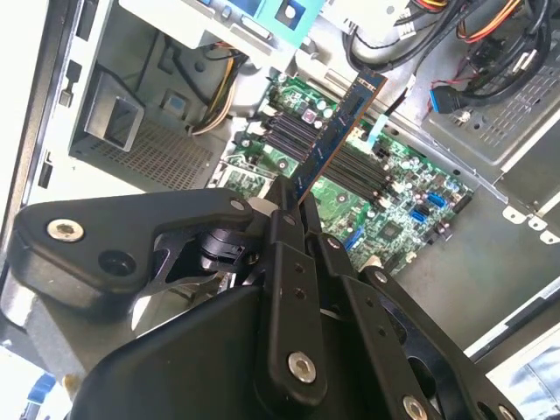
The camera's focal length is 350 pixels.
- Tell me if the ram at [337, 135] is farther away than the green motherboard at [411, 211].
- Nope.
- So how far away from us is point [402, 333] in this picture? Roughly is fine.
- 0.10 metres.
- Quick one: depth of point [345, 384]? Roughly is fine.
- 0.07 metres.
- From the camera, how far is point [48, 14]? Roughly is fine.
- 0.16 metres.
